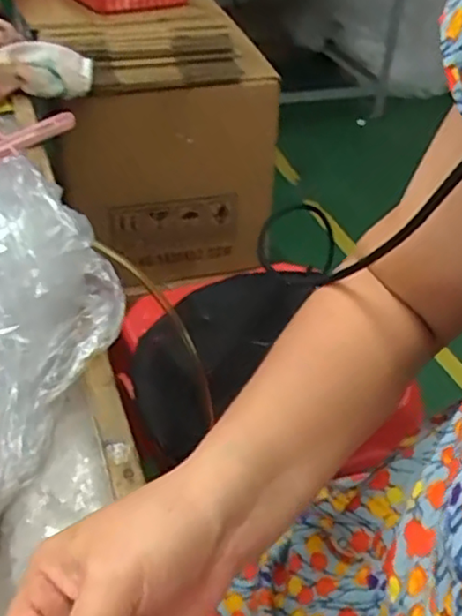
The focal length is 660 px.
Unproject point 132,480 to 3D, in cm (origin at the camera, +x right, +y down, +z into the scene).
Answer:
(-5.6, 9.8, 37.9)

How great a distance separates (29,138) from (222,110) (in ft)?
1.054

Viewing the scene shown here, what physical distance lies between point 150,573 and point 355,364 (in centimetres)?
15.8

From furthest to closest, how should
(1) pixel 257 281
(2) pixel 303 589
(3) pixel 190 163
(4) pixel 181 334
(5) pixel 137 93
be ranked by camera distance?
(3) pixel 190 163
(5) pixel 137 93
(1) pixel 257 281
(4) pixel 181 334
(2) pixel 303 589

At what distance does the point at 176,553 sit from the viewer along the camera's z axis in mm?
262

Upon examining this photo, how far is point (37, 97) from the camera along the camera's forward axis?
0.768 m

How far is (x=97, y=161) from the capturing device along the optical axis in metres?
0.884

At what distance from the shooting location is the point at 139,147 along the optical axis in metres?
0.897

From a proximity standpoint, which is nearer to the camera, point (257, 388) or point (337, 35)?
point (257, 388)

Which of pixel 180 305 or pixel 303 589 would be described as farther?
pixel 180 305

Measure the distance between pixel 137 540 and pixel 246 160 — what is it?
78.3cm

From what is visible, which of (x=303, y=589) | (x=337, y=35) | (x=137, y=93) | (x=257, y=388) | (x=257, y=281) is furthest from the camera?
(x=337, y=35)

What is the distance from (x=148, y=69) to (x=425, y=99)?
6.065 ft

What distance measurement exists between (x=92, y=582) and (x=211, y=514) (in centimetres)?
5.6

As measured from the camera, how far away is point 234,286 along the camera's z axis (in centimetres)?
75.6

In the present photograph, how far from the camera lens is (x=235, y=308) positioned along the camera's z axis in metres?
0.736

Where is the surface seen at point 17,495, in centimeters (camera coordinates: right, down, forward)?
(-12.6, 11.0, 39.3)

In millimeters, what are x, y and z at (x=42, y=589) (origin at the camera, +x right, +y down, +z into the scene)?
(-75, 112, 266)

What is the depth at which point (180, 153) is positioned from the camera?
0.929m

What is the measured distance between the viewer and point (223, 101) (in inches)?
35.57

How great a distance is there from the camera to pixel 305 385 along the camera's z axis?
33.8cm

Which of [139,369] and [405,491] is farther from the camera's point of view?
[139,369]

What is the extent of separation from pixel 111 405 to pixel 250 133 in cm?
62.3
